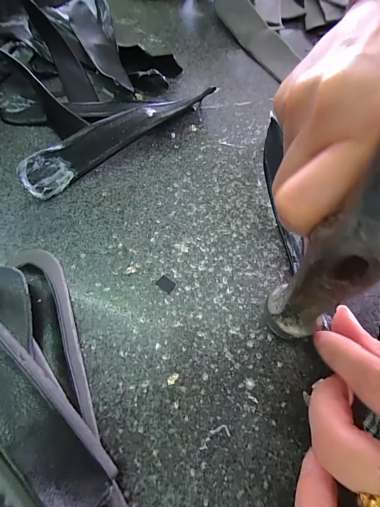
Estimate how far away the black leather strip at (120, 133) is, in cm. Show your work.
Endpoints: (22, 186), (213, 87)
Actual span ≈ 16.4 cm
Apparent span = √((213 − 22)² + (186 − 87)²) = 215 px
Focal length ≈ 290 px
Depth = focal length × actual span ÷ apparent span = 290 × 16.4 ÷ 215 = 22.1 cm
